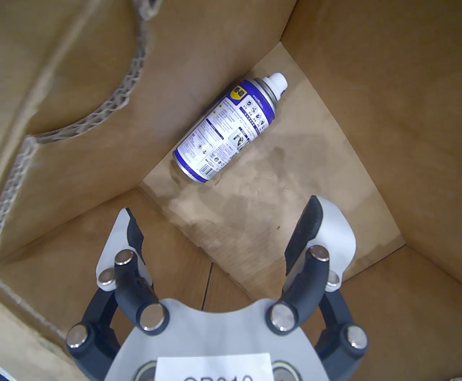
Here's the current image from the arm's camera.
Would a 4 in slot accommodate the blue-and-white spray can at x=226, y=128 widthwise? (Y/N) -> Y
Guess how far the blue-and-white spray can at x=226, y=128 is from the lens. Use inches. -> 6 in
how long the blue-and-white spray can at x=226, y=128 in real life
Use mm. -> 126 mm
